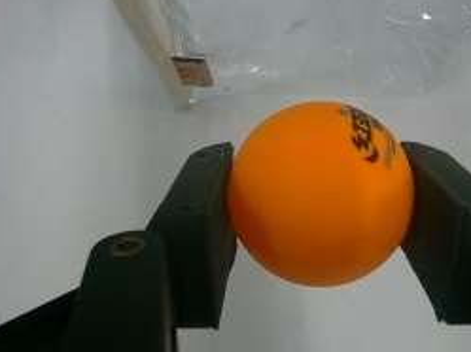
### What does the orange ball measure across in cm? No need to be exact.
4

